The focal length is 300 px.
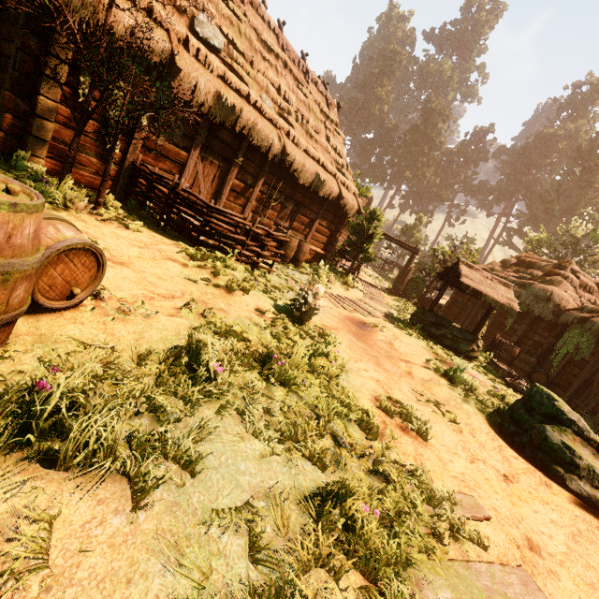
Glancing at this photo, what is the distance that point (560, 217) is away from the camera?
51.9 m

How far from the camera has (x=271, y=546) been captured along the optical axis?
5.02 ft

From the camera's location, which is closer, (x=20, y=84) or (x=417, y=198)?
(x=20, y=84)

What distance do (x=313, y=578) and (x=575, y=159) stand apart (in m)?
69.9

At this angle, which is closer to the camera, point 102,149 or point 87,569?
point 87,569

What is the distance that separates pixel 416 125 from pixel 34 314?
220ft

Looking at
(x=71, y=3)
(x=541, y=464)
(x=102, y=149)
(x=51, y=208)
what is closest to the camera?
(x=541, y=464)

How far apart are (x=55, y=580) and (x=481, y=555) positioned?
9.61 ft

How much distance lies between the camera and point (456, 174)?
58.7 metres

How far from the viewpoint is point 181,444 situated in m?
1.75

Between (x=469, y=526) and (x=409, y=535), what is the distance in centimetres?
87

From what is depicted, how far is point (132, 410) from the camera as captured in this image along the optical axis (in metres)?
1.90

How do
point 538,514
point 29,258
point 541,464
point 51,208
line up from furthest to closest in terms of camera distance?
point 51,208, point 541,464, point 538,514, point 29,258

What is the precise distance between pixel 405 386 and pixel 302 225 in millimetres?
9441

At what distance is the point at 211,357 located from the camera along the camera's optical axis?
9.33 feet

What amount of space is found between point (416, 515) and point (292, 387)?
1455 millimetres

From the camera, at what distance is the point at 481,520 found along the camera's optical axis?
2.83 metres

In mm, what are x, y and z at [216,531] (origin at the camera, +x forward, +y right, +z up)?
(1480, -409, -1145)

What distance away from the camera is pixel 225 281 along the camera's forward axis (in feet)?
17.5

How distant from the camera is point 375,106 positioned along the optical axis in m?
56.2

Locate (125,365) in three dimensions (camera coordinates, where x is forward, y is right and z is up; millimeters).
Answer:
(2303, -1335, -507)

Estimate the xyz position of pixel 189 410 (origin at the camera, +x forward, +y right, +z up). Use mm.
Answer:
(2139, -785, -792)

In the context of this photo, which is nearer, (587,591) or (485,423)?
(587,591)
